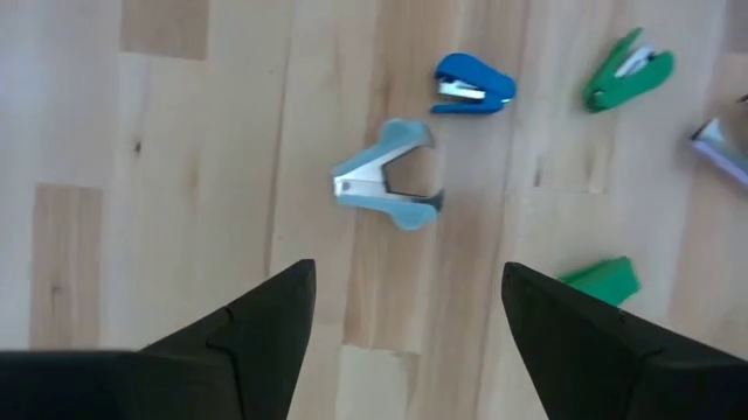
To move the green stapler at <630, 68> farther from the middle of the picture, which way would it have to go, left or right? right
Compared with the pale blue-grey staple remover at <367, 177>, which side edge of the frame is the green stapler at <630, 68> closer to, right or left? right
